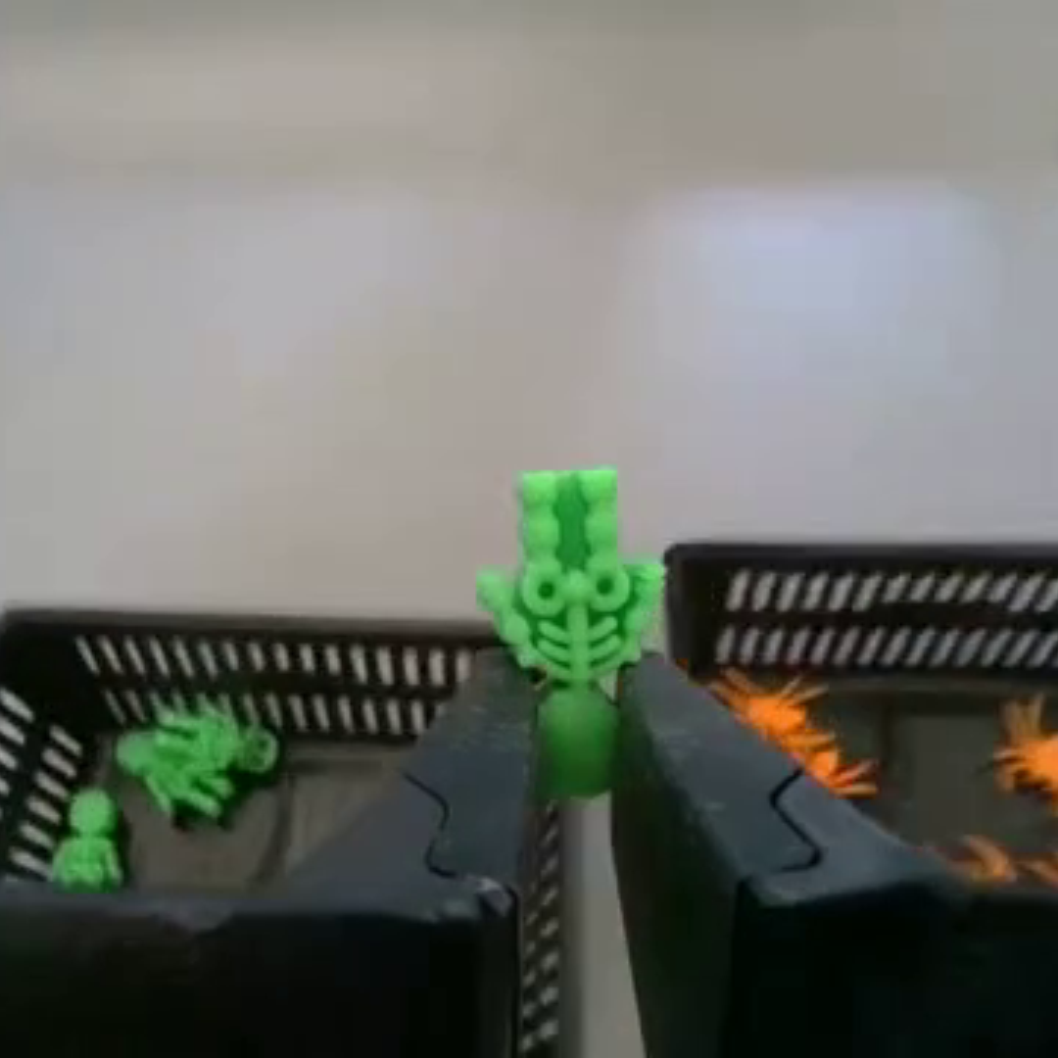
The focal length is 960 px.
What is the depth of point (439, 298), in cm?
40.5
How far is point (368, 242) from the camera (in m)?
0.430
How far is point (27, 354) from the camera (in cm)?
40.4
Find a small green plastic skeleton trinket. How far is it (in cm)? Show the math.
Location: (574, 612)
Edges: (487, 610), (641, 651)
Apparent size = sqrt((641 - 487)^2 + (651 - 610)^2) = 159 px
Physical size: about 1.7 cm
Depth = focal length * physical size / apparent size = 960 * 1.7 / 159 = 10.3 cm
